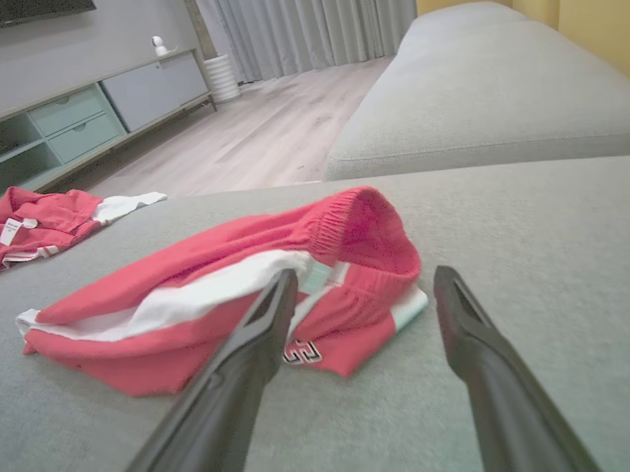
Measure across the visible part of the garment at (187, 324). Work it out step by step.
Real size ≈ 26.3 cm
Opposite edges: (54, 360), (420, 264)
Apparent size = √((420 - 54)² + (360 - 264)²) = 378 px
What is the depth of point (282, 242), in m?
0.186
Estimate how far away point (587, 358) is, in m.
0.170
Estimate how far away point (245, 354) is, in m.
0.077
